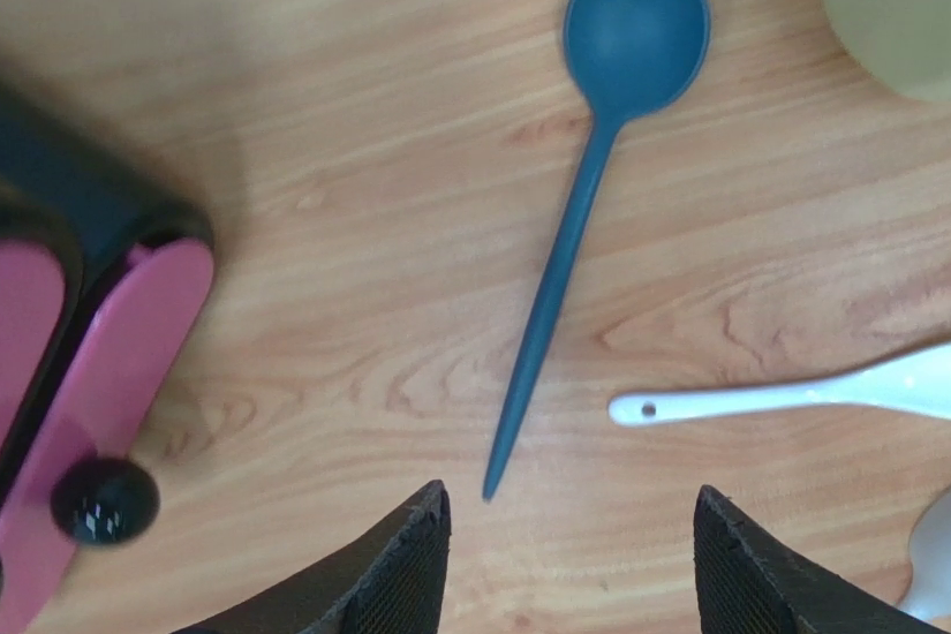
Does reaching the blue spoon at (638, 25) mean moving the hand left or right? Use a full sentence.
To grasp the blue spoon at (638, 25), the jaws have to slide right.
how far ahead along the gripper direction is the blue spoon at (638, 25)
Measure in cm. Round it. Use a full sentence.
The axial distance from the jaws to the blue spoon at (638, 25) is 13 centimetres.
